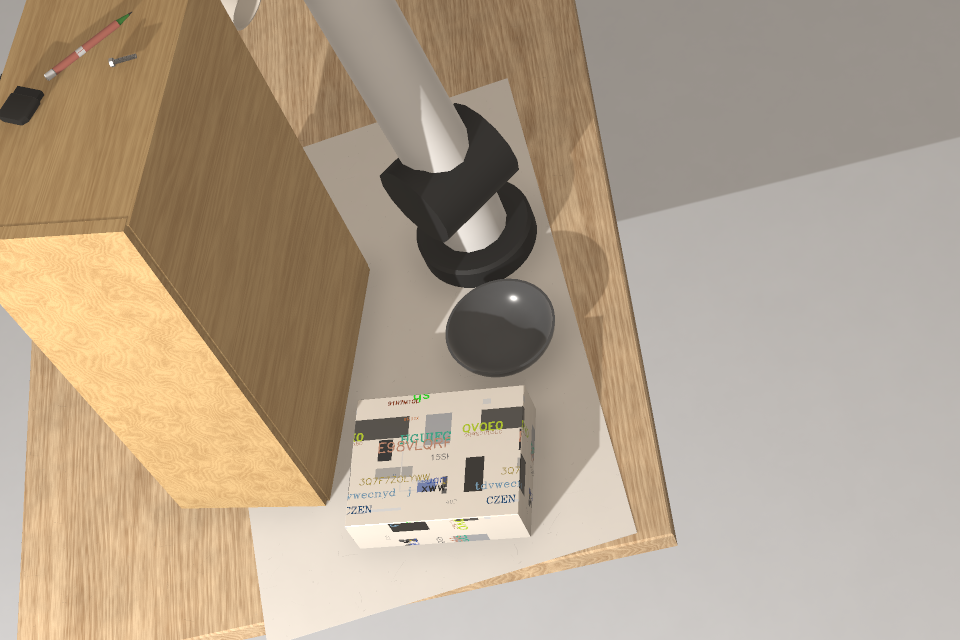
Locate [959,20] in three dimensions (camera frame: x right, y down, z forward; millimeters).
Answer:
(800, -500, 2958)

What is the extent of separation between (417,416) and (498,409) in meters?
0.091

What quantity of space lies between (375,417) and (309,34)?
66.0 centimetres

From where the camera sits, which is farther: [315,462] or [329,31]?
[315,462]

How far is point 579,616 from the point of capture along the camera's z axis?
2.559m

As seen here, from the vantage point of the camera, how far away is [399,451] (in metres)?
1.915

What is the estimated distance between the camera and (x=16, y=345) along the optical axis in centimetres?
312.0

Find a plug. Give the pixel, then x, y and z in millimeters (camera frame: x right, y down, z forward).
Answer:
(21, 105), at (-425, -199, 1643)

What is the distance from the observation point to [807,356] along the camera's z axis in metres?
2.690

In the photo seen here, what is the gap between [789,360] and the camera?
2695mm

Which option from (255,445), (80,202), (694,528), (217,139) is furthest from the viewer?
(694,528)

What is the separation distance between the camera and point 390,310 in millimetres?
2090

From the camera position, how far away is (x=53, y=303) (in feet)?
5.434

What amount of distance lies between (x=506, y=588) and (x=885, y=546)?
1.804 feet

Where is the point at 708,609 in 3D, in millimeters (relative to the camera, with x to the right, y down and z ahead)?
(324, 410, 2512)

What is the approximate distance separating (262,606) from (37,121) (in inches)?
23.35

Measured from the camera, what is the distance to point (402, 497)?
188.3 cm

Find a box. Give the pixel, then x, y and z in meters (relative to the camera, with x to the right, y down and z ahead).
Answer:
(442, 468), at (-0.040, 0.158, 1.889)

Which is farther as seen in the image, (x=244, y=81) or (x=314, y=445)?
(x=314, y=445)
